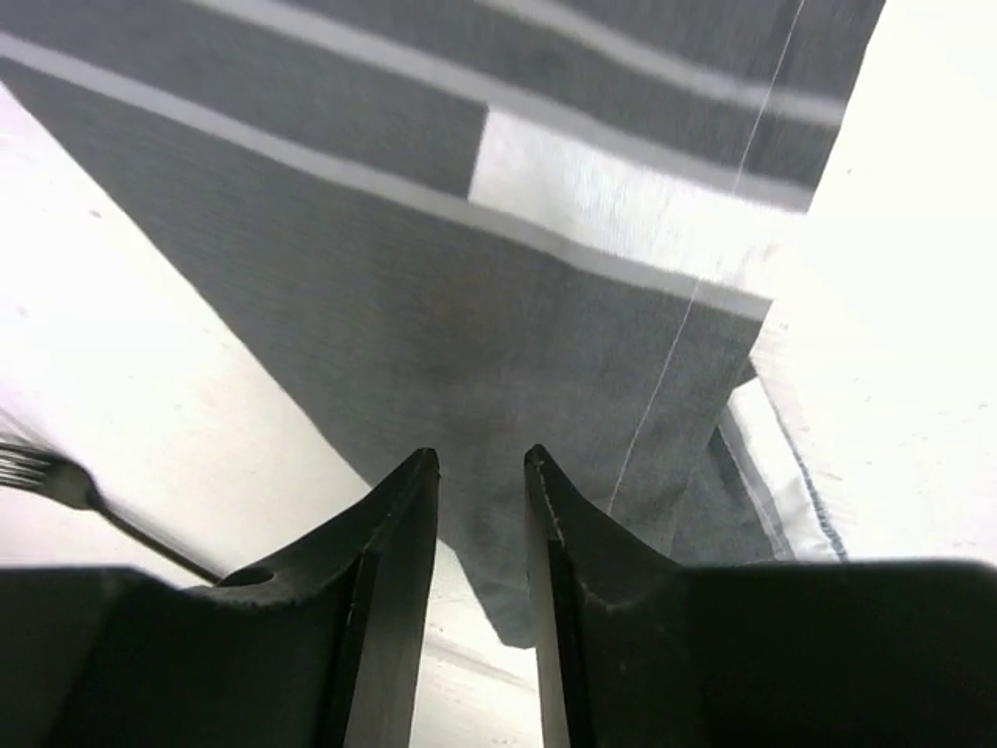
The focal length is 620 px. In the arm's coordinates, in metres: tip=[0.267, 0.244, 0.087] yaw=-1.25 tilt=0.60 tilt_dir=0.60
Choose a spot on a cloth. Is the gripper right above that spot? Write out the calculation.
Cloth: pixel (486, 225)
Where the gripper would land: (521, 381)
Offset right in the picture ≈ -0.010 m
Offset up in the picture ≈ 0.051 m
Picture right, in the arm's axes = (cos(yaw), sin(yaw)) = (cos(-1.25), sin(-1.25)) = (0.315, -0.949)
Picture up, in the arm's axes = (-sin(yaw), cos(yaw)) = (0.949, 0.315)
Move = offset right × picture right + offset up × picture up = -0.010 × (0.315, -0.949) + 0.051 × (0.949, 0.315) = (0.045, 0.026) m
Target = tip + move = (0.267, 0.244) + (0.045, 0.026) = (0.312, 0.270) m
Length of the move = √(0.045² + 0.026²) = 0.052 m
Lined up (within 0.02 m)? 0.052 ≥ 0.02, so no
